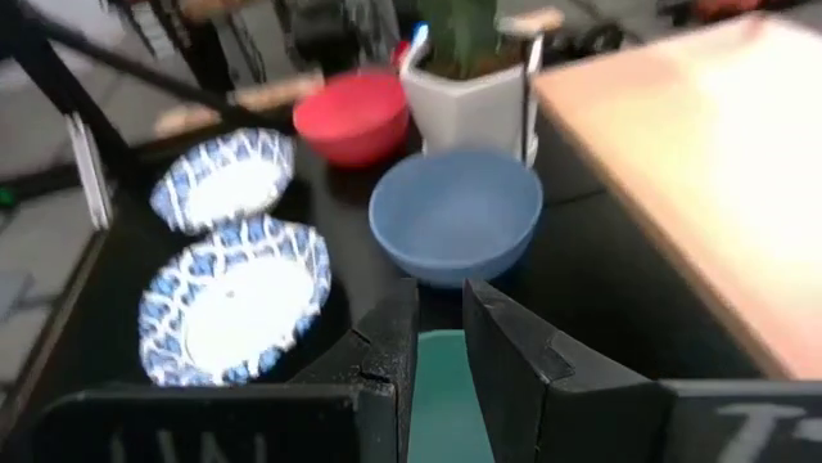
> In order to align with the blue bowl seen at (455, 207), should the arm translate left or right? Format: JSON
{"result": "right"}
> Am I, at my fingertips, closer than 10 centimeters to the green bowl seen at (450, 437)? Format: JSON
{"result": false}
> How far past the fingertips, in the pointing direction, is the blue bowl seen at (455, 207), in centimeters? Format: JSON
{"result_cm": 31.4}
